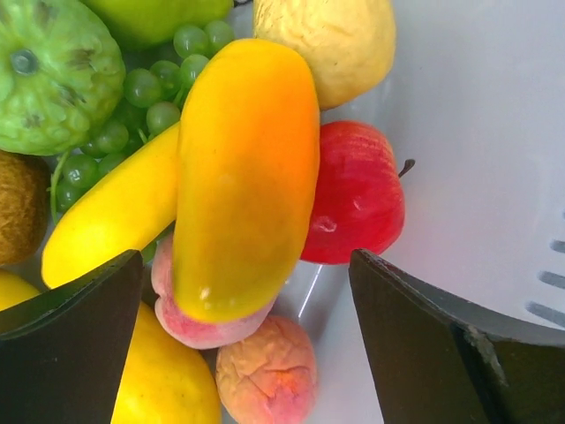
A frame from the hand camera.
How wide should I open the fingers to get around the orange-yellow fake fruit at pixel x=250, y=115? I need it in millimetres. I'd estimate 54 millimetres.
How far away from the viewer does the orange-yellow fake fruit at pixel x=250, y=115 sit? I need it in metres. 0.138 metres, roughly.
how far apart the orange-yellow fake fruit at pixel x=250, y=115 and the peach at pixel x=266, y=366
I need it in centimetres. roughly 13.3 centimetres
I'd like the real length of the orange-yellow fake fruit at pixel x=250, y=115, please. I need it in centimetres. Maybe 11.1 centimetres.
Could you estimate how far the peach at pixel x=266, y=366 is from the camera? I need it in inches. I'd say 8.0 inches.
